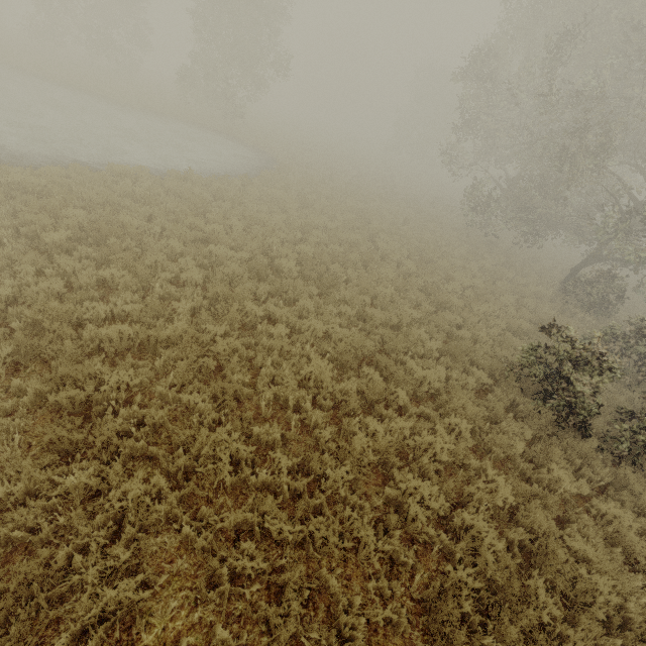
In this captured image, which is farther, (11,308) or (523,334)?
(523,334)

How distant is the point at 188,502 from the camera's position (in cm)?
446

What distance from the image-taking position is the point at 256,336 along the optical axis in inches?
295

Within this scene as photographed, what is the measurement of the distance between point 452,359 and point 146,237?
373 inches

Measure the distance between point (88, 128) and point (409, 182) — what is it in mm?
28682

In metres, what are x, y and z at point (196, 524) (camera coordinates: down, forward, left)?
(2.57, 4.12, 1.62)

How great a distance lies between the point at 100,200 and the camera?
9.70 m

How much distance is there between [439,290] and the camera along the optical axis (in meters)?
13.1

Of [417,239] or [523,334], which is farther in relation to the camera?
[417,239]

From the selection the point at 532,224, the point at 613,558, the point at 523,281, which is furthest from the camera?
the point at 532,224

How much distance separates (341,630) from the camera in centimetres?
374

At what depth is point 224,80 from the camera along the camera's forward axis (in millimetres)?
24625

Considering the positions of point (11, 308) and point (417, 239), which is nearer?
point (11, 308)

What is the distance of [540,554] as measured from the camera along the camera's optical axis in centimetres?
500

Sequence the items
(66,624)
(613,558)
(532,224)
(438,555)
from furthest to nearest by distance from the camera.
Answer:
(532,224)
(613,558)
(438,555)
(66,624)

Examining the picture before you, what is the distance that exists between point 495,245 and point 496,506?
68.2 feet

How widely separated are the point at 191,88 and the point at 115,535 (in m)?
32.4

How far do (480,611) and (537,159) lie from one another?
2252 cm

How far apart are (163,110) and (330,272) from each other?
81.6ft

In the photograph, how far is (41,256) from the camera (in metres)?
7.19
